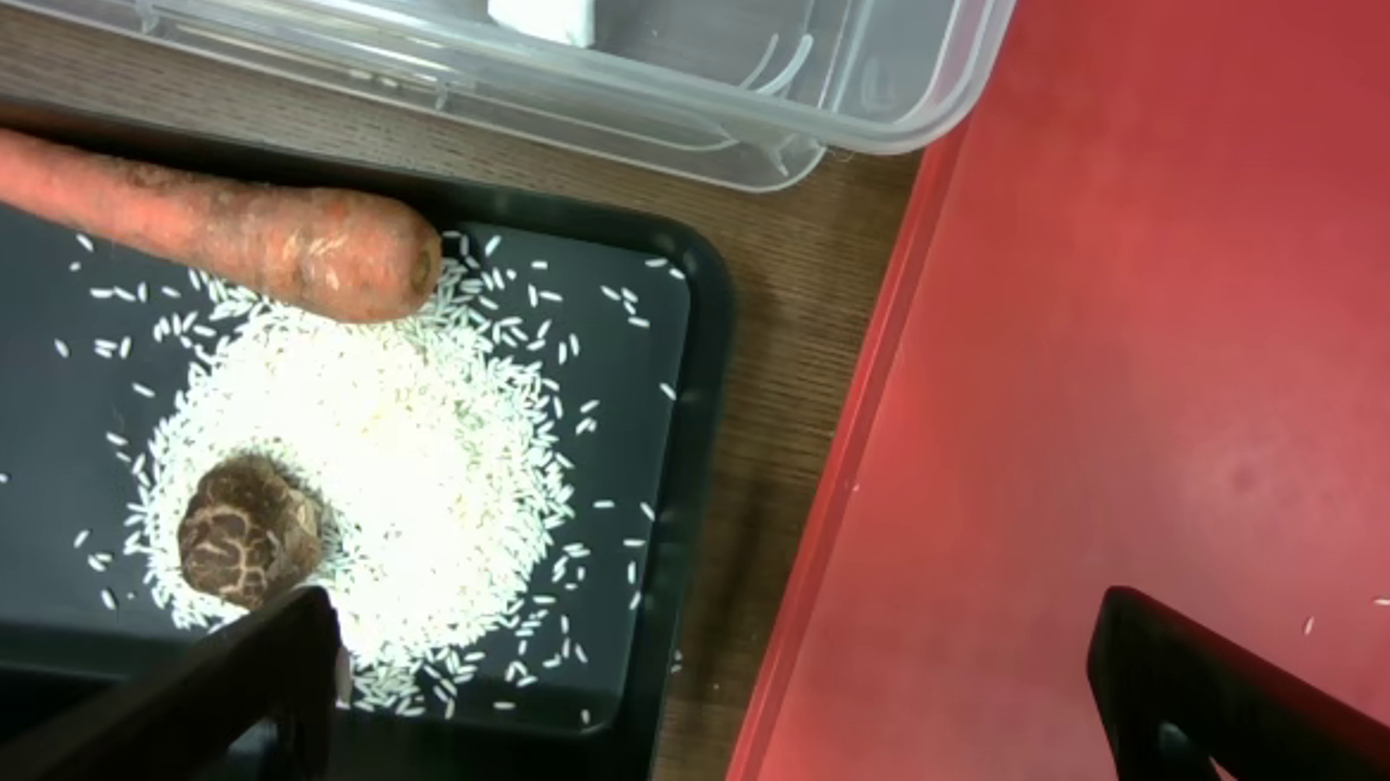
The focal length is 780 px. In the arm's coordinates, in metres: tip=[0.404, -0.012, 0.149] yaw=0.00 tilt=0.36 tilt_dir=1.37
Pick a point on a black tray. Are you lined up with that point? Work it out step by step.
Black tray: at (32, 422)
Where the gripper would land: (683, 412)
Error right in the image ~ -0.198 m
Error up in the image ~ -0.003 m
Image right, in the arm's axes = (cos(yaw), sin(yaw)) = (cos(0.00), sin(0.00)) = (1.000, 0.000)
Image up, in the arm's axes = (-sin(yaw), cos(yaw)) = (0.000, 1.000)
Move = error right * image right + error up * image up = -0.198 * (1.000, 0.000) + (-0.003) * (0.000, 1.000) = (-0.198, -0.003) m
Target = tip + move = (0.404, -0.012) + (-0.198, -0.003) = (0.206, -0.015) m
Length of the move = sqrt((-0.198)**2 + (-0.003)**2) = 0.198 m
Lined up (within 0.02 m)? 0.198 >= 0.02, so no
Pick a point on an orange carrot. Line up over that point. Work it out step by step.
Orange carrot: at (196, 227)
Where the gripper would land: (683, 412)
Error right in the image ~ -0.131 m
Error up in the image ~ 0.055 m
Image right, in the arm's axes = (cos(yaw), sin(yaw)) = (cos(0.00), sin(0.00)) = (1.000, 0.000)
Image up, in the arm's axes = (-sin(yaw), cos(yaw)) = (0.000, 1.000)
Move = error right * image right + error up * image up = -0.131 * (1.000, 0.000) + 0.055 * (0.000, 1.000) = (-0.131, 0.055) m
Target = tip + move = (0.404, -0.012) + (-0.131, 0.055) = (0.273, 0.043) m
Length of the move = sqrt((-0.131)**2 + 0.055**2) = 0.142 m
Already lined up (within 0.02 m)? 0.142 >= 0.02, so no
